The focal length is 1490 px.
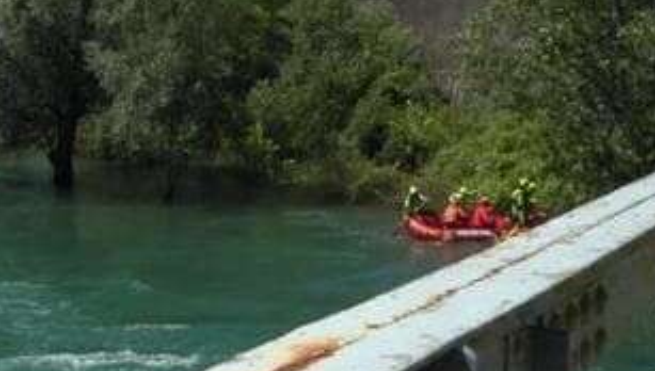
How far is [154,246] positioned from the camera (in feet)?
90.6

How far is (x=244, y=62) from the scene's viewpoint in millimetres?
37504

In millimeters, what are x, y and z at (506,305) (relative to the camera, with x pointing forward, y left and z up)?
(1527, -184, -124)

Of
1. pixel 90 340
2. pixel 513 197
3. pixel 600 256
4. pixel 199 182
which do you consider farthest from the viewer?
pixel 199 182

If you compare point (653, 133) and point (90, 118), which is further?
point (90, 118)

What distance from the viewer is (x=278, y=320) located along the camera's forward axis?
69.5 ft

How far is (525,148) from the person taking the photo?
3095cm

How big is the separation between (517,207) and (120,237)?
766 cm

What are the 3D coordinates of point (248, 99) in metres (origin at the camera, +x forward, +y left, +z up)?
(36.46, 1.92, 2.11)

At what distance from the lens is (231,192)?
34615 mm

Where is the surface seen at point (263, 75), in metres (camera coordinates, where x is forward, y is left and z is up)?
(38.12, 1.63, 2.81)

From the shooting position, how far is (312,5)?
38.4 m

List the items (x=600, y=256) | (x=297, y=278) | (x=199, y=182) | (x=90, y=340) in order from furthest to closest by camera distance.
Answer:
(x=199, y=182), (x=297, y=278), (x=90, y=340), (x=600, y=256)

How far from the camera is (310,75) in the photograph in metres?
37.0

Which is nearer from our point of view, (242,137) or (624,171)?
(624,171)

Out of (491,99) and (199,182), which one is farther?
(199,182)

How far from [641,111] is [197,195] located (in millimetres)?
11982

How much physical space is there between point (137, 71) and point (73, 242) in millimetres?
6152

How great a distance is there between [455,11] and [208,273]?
17.3 meters

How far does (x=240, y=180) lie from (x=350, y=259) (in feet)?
33.2

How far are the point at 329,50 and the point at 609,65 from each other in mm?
12987

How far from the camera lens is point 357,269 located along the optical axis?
25.2 meters

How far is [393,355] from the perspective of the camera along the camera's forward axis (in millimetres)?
1333
